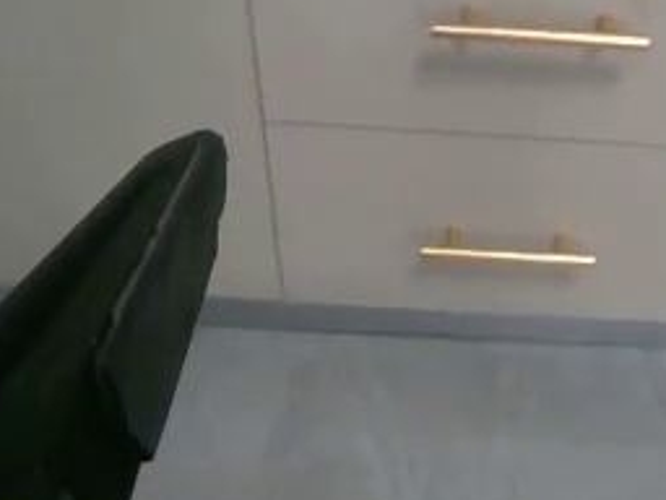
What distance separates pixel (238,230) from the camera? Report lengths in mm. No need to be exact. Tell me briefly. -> Depth: 805 mm.
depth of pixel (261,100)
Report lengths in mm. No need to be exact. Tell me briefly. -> Roughly 678 mm from the viewpoint.
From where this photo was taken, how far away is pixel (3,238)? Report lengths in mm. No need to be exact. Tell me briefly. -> 844 mm.
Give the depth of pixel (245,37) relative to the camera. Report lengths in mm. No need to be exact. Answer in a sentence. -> Its depth is about 635 mm.
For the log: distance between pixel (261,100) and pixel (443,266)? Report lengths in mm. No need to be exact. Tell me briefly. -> Somewhere around 250 mm.
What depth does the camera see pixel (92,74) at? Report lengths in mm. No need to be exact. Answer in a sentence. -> I'd estimate 679 mm.
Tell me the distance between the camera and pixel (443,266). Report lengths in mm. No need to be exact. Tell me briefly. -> Roughly 816 mm from the viewpoint.
